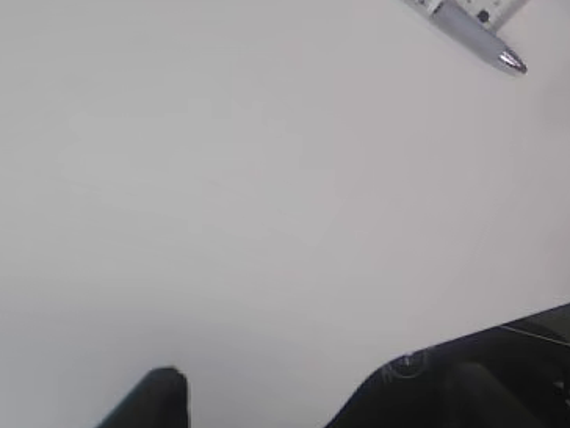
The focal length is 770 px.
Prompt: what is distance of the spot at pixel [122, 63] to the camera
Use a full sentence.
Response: The photo places the spot at pixel [122, 63] at a depth of 35.8 cm.

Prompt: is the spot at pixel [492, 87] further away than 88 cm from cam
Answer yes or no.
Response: no

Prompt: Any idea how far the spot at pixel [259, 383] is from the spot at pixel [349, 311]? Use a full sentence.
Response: Going straight from the spot at pixel [259, 383] to the spot at pixel [349, 311] covers 5.5 cm.

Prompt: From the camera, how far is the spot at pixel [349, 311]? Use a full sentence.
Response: Relative to the camera, the spot at pixel [349, 311] sits at a depth of 36.8 cm.

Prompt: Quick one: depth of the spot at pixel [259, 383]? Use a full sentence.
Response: The photo places the spot at pixel [259, 383] at a depth of 35.8 cm.

